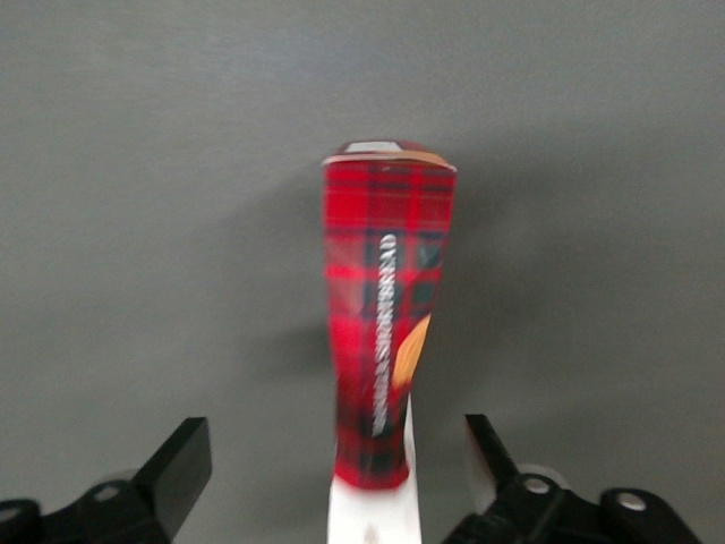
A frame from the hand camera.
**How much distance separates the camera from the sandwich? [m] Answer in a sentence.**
I can't find the sandwich in this picture.

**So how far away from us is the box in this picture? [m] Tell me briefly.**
Somewhere near 0.149 m.

